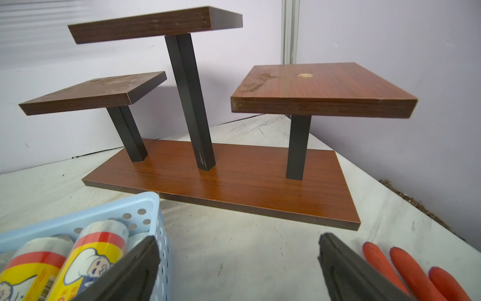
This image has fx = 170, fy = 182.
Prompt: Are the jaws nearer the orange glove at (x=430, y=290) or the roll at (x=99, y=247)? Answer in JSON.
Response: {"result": "roll"}

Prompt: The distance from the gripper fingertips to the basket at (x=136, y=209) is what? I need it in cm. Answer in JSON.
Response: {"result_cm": 14.1}

